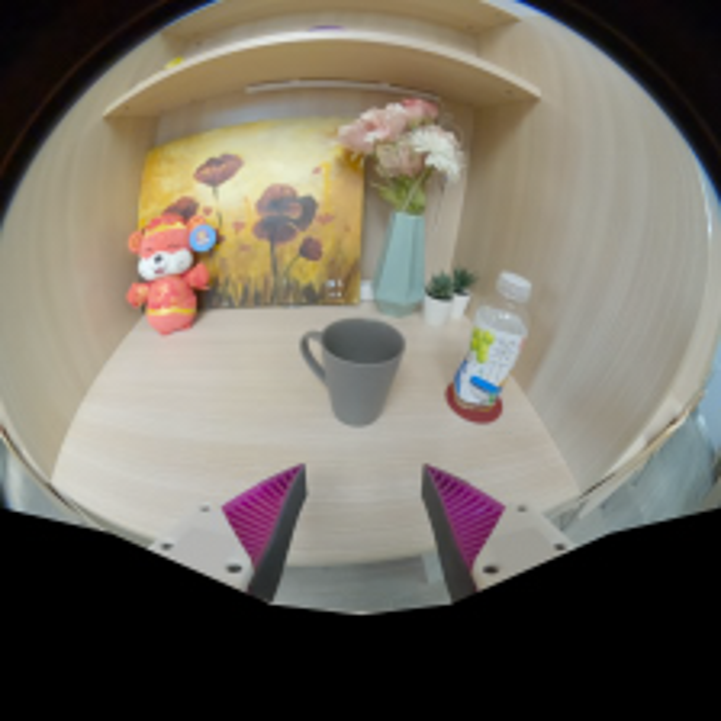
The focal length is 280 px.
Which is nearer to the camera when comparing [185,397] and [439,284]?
[185,397]

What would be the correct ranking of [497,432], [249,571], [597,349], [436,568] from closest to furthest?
[249,571] → [597,349] → [497,432] → [436,568]

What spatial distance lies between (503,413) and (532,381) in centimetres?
7.6

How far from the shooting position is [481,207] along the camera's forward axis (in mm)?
478

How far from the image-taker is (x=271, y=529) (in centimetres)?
8.9

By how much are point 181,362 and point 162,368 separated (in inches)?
1.47

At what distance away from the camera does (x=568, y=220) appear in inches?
10.28

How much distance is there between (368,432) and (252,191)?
469mm

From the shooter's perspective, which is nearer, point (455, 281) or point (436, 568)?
point (455, 281)

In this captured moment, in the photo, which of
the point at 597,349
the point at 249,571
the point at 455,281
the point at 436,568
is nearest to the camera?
the point at 249,571

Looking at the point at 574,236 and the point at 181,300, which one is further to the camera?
the point at 181,300

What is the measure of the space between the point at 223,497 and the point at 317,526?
99 mm

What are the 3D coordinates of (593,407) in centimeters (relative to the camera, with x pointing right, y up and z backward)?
(28.3, -5.8, -24.8)

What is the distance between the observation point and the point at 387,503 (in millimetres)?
252

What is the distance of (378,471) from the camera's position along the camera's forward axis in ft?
0.93

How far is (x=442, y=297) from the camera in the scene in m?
0.52

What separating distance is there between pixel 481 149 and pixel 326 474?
2.121 feet

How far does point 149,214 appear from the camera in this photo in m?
0.40

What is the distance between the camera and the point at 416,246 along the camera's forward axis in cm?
46.2

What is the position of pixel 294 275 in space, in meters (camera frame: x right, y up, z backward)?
(-0.129, 0.163, -0.518)

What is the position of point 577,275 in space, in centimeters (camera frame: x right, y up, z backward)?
(27.7, 10.8, -26.6)

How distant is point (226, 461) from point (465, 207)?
65.2 centimetres

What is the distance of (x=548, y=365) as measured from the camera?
33.9 cm
